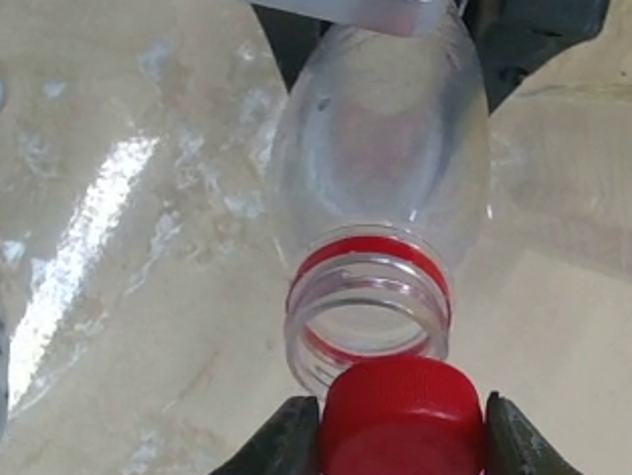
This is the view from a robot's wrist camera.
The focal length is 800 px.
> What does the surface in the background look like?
A shiny, beige, marbled surface
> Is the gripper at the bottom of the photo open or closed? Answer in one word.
Closed
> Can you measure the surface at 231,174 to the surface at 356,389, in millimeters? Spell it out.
Two hundred ninety-three millimetres.
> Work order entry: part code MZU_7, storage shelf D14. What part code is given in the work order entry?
The part code is MZU_7.
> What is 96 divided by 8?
96 divided by 8 is 12.
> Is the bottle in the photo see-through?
Yes, the bottle is see-through.
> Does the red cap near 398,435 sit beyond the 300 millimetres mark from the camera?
No.
